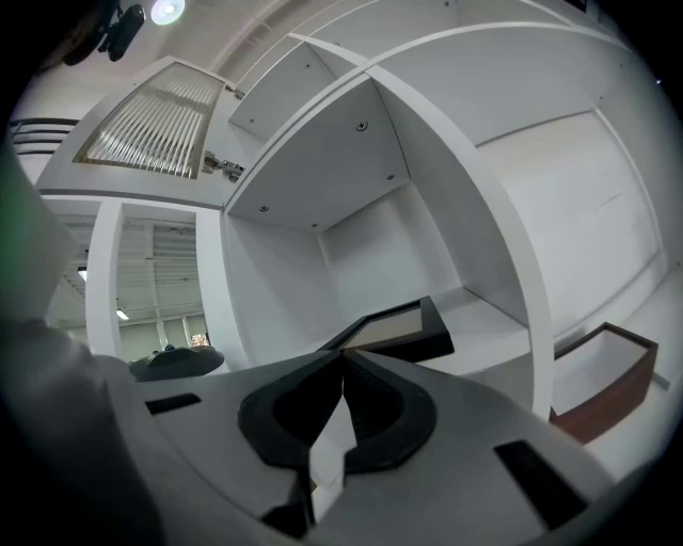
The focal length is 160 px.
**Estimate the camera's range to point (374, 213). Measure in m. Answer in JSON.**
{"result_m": 0.350}

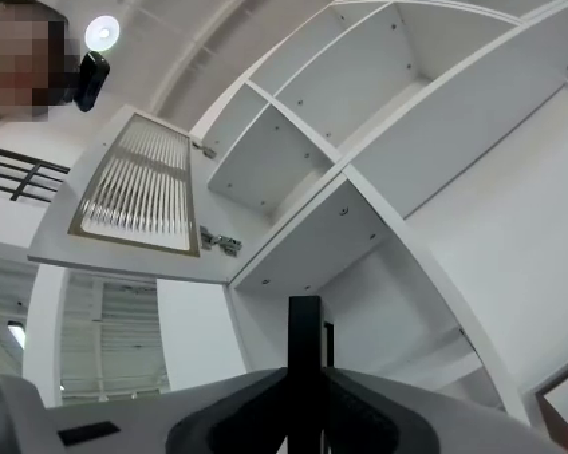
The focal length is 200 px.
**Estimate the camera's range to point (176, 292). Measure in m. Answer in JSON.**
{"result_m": 1.237}

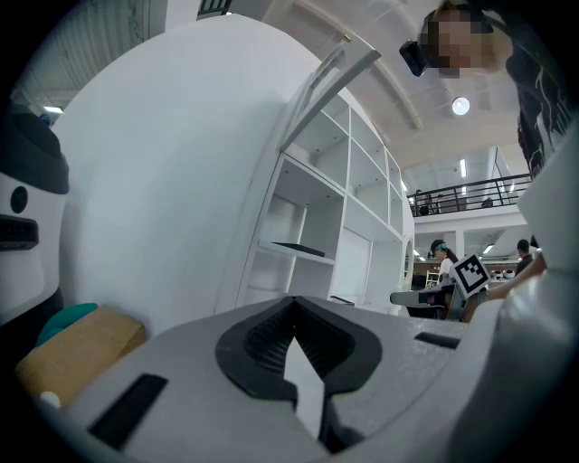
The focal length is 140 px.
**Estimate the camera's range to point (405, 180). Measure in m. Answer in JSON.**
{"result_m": 3.483}

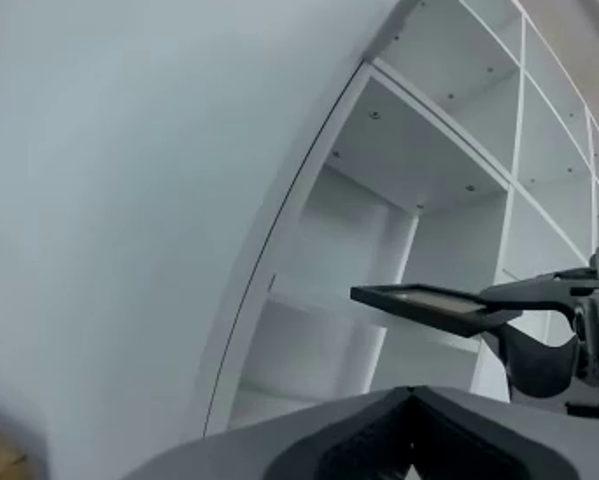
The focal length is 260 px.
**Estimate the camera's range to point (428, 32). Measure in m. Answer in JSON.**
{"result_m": 0.440}

